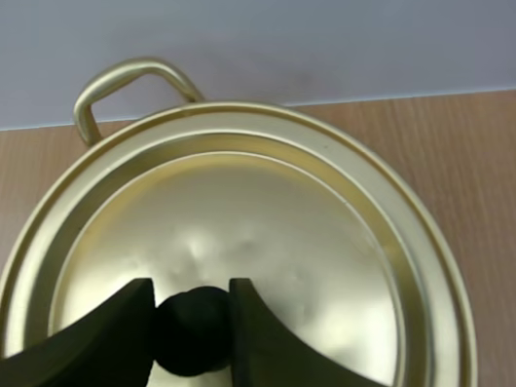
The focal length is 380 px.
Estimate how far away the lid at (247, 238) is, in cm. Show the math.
Actual size ≈ 15.8 cm
Edges: (39, 204), (459, 273)
Size in pixels = √((459 − 39)² + (273 − 204)²) = 426 px
Depth = focal length × actual size / size in pixels = 380 × 15.8 / 426 = 14.1 cm
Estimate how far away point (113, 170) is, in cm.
15.2
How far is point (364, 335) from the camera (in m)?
0.128
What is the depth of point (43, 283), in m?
0.150
